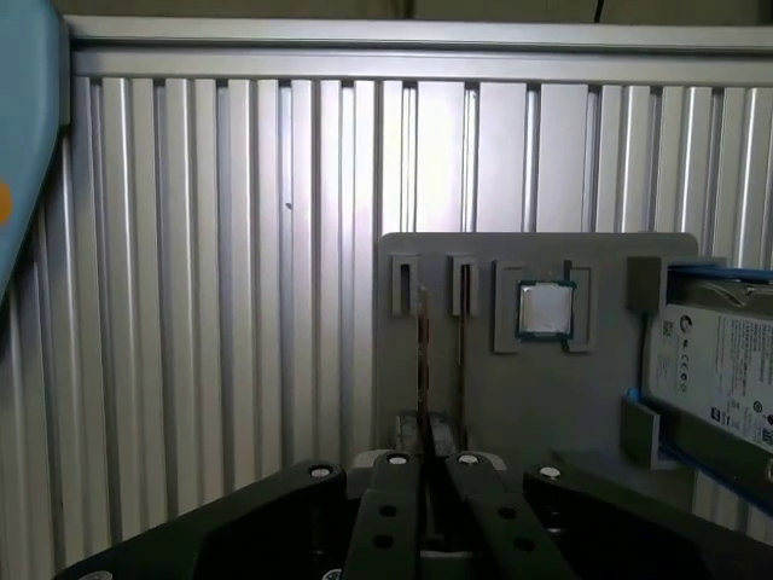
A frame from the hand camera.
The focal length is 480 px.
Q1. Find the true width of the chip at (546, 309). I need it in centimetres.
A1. around 3.2 centimetres

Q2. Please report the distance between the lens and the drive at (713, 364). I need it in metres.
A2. around 0.241 metres

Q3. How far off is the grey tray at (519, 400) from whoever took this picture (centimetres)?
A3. around 31.0 centimetres

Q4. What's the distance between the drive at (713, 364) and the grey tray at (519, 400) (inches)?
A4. around 4.4 inches

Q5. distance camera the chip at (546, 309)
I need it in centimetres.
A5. around 29.3 centimetres

